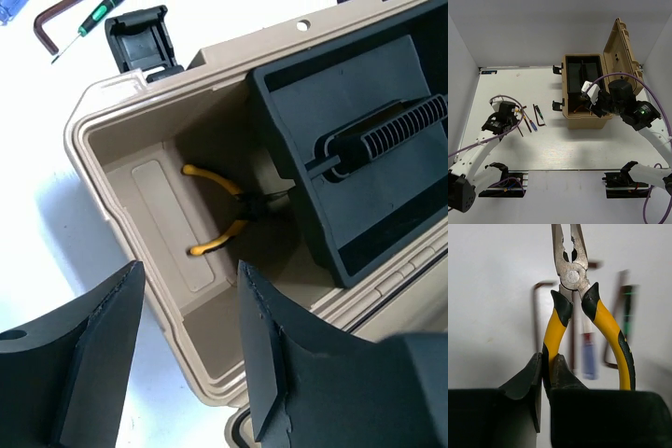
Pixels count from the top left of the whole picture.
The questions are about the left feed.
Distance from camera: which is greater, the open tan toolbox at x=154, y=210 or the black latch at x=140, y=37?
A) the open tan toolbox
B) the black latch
A)
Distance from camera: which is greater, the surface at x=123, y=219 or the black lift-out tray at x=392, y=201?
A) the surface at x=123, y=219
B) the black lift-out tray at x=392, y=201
B)
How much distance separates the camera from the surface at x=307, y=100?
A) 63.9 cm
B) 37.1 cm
B)
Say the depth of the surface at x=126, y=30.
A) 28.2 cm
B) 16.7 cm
A)
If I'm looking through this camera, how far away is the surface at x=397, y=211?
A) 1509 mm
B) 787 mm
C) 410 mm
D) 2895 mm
C)
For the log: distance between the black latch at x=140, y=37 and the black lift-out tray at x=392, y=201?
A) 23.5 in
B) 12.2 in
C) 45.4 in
B)
